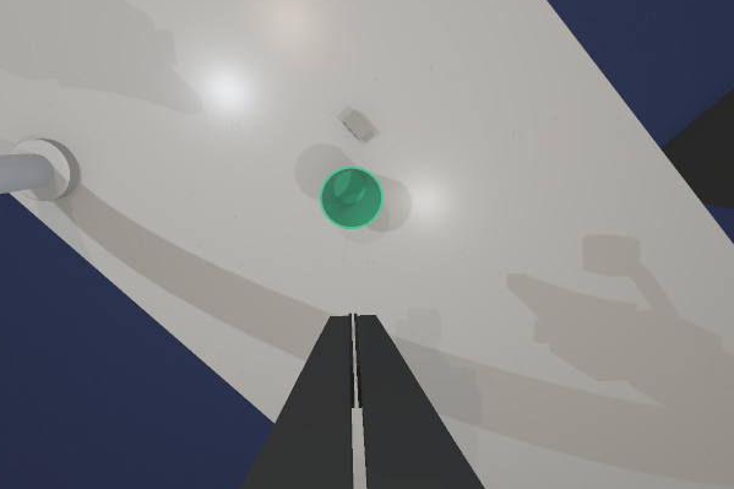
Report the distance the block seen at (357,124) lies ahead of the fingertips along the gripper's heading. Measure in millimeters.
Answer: 344 mm.
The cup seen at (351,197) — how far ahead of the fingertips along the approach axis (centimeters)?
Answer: 36.3 cm.
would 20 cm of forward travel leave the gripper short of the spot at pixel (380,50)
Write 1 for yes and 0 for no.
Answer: 1
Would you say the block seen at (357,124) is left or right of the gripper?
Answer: Right.
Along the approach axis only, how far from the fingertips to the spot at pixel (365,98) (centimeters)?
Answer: 36.7 cm.
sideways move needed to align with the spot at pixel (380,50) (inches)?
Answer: Right: 1.8 in.
